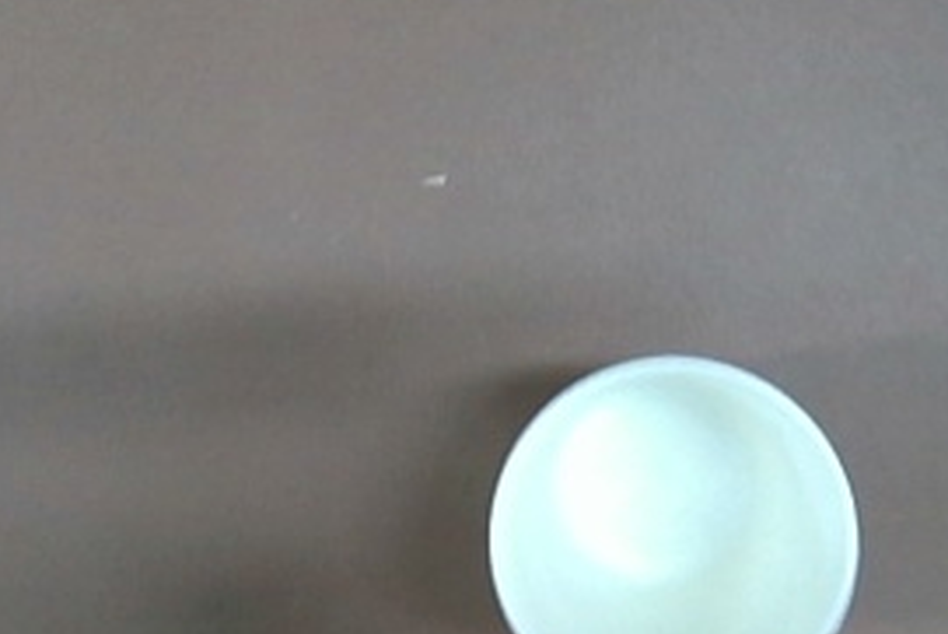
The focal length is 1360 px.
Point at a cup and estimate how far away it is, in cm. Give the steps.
Position in the image: (676, 541)
Edges: (487, 542), (858, 542)
Size in pixels = 858 − 487 = 371 px
True size ≈ 8.7 cm
Depth = focal length × true size ÷ size in pixels = 1360 × 8.7 ÷ 371 = 31.9 cm
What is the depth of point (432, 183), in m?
0.36
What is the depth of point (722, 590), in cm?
33.7
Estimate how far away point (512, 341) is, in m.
0.36
